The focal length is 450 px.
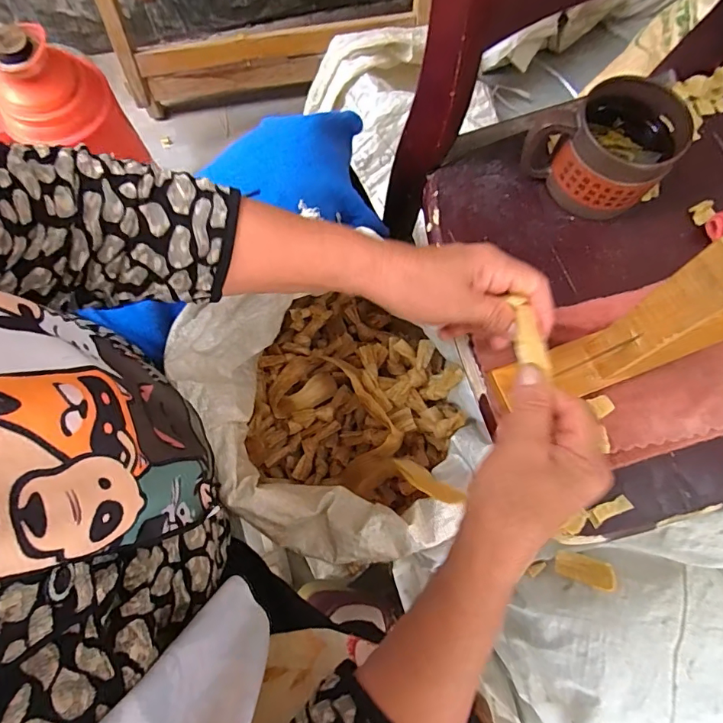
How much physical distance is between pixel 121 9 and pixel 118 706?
4.068 feet

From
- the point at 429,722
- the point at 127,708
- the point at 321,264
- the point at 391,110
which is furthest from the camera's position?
the point at 391,110

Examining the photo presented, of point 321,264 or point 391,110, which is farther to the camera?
point 391,110

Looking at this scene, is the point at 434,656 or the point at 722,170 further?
the point at 722,170

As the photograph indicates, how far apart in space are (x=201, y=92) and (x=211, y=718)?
42.31 inches

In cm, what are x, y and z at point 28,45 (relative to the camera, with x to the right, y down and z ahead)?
(-41.3, -39.1, 56.5)

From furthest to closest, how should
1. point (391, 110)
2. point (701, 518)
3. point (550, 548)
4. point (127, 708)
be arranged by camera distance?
1. point (391, 110)
2. point (550, 548)
3. point (701, 518)
4. point (127, 708)

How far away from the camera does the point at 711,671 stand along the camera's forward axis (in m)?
0.466

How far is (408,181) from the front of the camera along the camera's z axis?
1.625 ft

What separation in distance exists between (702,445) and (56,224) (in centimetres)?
50.6

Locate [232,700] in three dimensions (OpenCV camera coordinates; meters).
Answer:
(-0.071, 0.187, 0.241)

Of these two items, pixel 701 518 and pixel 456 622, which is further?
pixel 701 518

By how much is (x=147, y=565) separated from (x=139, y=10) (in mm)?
1172

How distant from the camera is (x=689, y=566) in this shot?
1.527 ft

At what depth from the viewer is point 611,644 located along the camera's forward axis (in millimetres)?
470

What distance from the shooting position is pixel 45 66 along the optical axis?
1.982 feet

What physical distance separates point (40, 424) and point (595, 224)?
0.480 metres

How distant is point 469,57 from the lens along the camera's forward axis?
1.177ft

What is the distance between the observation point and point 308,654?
336 millimetres

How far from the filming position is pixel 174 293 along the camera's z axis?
1.016 ft

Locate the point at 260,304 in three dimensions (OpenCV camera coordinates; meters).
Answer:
(-0.093, -0.052, 0.414)

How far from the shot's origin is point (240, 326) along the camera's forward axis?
40.9 cm

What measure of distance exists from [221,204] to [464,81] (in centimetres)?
23.4
